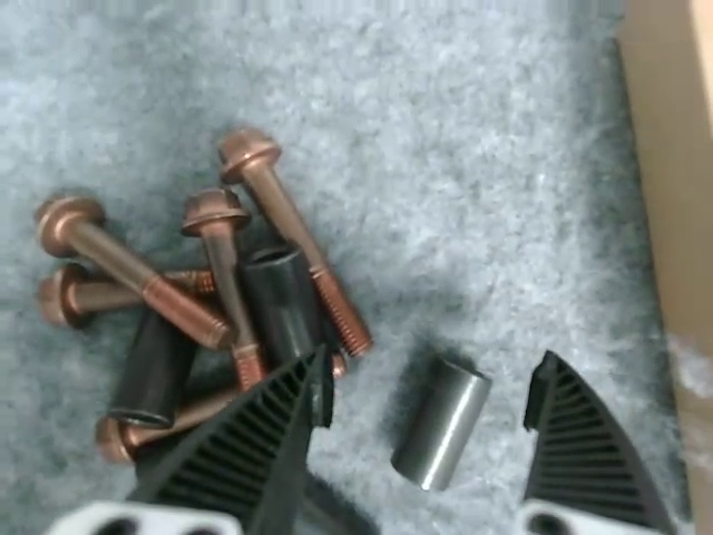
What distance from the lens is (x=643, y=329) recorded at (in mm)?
150

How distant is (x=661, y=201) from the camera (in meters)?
0.139

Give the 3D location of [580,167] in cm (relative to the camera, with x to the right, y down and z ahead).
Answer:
(6.5, -3.1, 15.5)

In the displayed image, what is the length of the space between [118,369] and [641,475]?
147 mm

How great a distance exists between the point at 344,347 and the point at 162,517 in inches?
3.22

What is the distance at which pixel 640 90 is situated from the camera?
14.5cm

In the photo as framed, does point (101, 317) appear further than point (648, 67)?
Yes

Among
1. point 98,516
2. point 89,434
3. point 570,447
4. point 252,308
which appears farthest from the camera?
point 89,434

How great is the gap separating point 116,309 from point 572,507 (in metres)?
0.133

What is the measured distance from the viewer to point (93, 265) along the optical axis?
0.525 ft

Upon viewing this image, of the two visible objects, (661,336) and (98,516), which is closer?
(98,516)

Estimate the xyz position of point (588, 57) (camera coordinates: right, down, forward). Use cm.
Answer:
(6.9, -6.6, 15.8)

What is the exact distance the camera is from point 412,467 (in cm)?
13.8

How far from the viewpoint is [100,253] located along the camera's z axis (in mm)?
142

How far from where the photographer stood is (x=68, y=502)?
159mm

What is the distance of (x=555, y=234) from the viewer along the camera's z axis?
0.154 metres

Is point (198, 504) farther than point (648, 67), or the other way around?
point (648, 67)

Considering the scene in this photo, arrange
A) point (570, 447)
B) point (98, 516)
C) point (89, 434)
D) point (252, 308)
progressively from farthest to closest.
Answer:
1. point (89, 434)
2. point (252, 308)
3. point (570, 447)
4. point (98, 516)

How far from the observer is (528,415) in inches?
4.55

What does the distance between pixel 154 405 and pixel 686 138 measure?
15.2 cm

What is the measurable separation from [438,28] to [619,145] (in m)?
0.068

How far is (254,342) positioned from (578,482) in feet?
0.286

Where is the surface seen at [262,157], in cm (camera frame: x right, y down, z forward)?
(-3.2, -3.3, 14.8)
